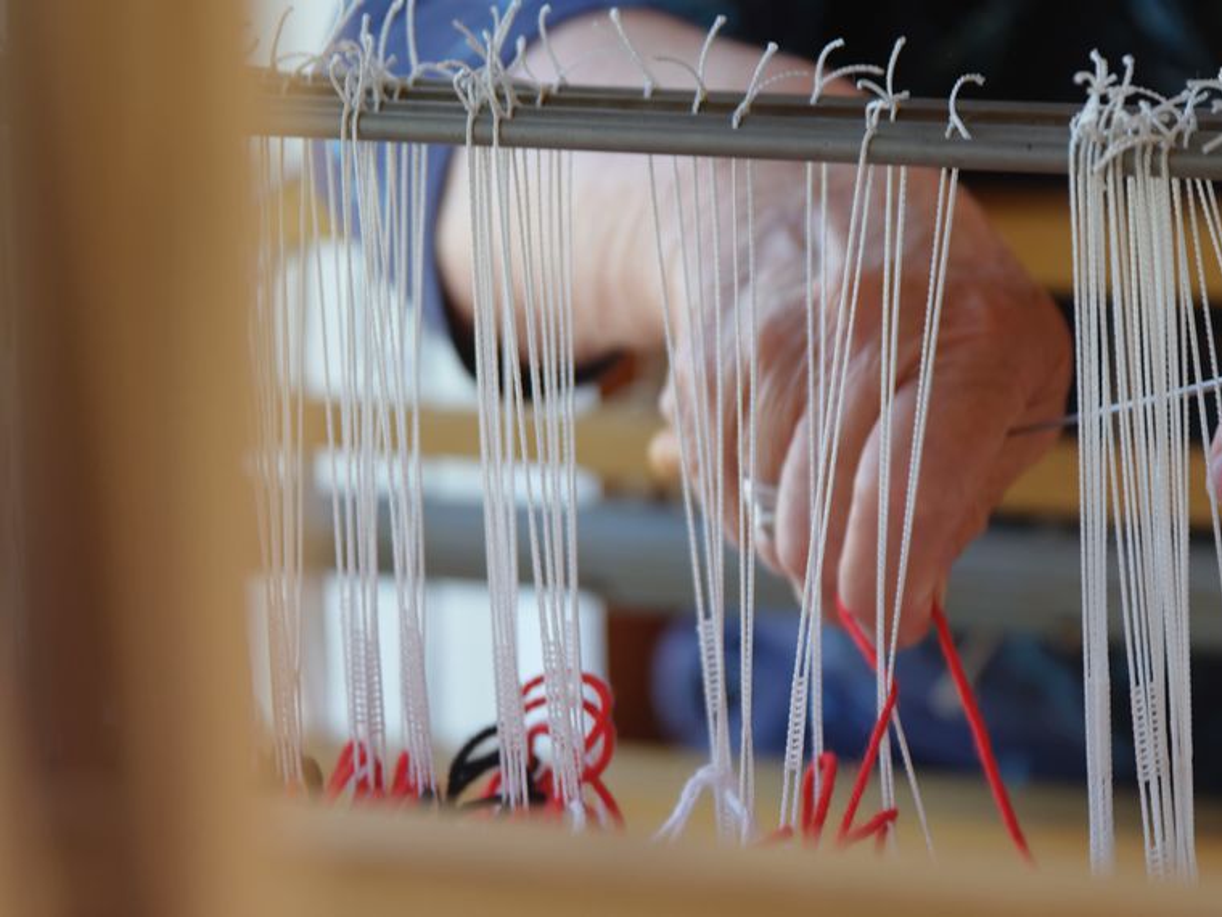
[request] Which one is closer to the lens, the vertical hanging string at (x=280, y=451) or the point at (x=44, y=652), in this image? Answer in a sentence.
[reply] Measured from the camera, the closer of the vertical hanging string at (x=280, y=451) and the point at (x=44, y=652) is the point at (x=44, y=652).
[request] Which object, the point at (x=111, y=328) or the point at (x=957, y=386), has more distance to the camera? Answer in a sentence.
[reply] Of the point at (x=111, y=328) and the point at (x=957, y=386), the one farther from the camera is the point at (x=957, y=386).
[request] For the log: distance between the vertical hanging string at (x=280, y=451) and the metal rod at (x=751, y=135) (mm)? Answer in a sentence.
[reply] Going straight from the vertical hanging string at (x=280, y=451) to the metal rod at (x=751, y=135) covers 219mm.
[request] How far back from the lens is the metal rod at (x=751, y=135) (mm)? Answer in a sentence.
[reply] From the lens, the metal rod at (x=751, y=135) is about 830mm away.
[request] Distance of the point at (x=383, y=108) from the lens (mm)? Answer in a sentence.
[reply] The image puts the point at (x=383, y=108) at a depth of 871mm.
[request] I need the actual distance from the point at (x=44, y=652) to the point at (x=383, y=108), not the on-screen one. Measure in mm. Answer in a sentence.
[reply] The distance from the point at (x=44, y=652) to the point at (x=383, y=108) is 436mm.
